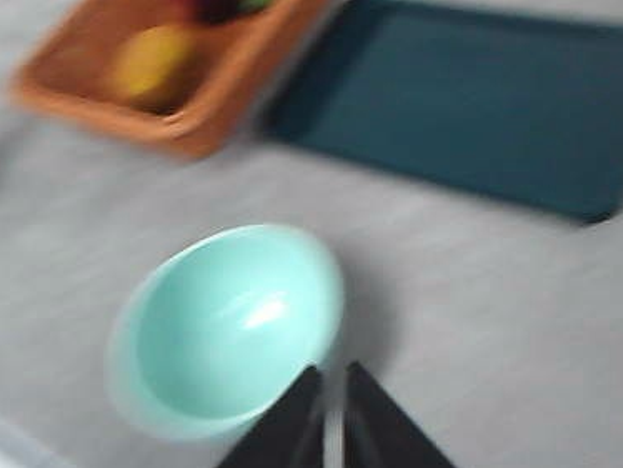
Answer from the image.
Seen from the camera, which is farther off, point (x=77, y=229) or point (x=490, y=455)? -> Point (x=77, y=229)
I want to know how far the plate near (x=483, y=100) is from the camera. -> Approximately 51.4 cm
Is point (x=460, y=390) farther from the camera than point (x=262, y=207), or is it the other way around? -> Point (x=262, y=207)
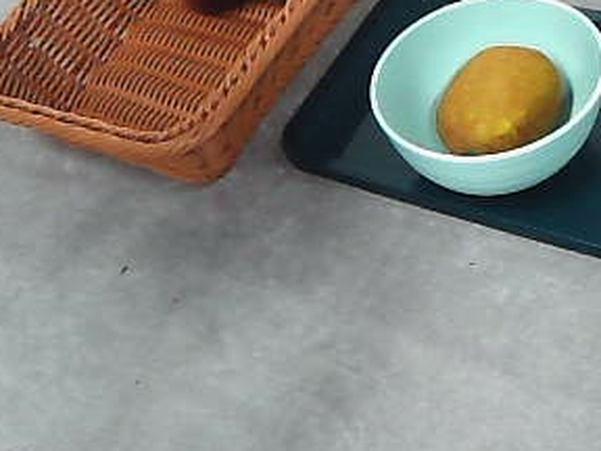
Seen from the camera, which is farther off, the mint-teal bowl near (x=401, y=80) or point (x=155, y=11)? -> Point (x=155, y=11)
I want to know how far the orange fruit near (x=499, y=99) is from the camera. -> Approximately 47.3 cm
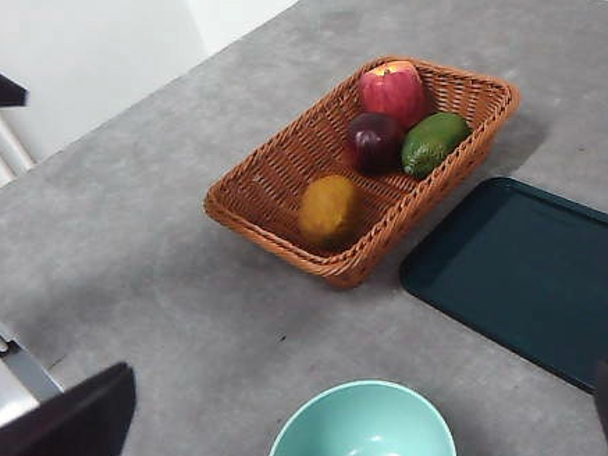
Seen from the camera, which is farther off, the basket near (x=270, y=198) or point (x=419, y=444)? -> The basket near (x=270, y=198)
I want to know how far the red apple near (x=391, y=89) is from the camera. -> Approximately 63.8 cm
